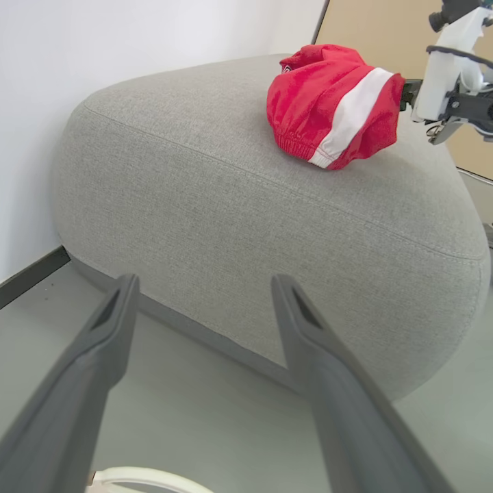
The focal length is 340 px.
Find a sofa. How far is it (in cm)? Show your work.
Position in the image: (253, 205)
Edges: (73, 112), (477, 317)
Size in the image = √((477 - 73)² + (317 - 112)²) = 453 px
Physical size ≈ 51.6 cm
Depth = focal length · physical size / size in the image = 340 · 51.6 / 453 = 38.7 cm
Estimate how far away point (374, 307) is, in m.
0.335
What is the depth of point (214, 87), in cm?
47.0
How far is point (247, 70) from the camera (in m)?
0.605
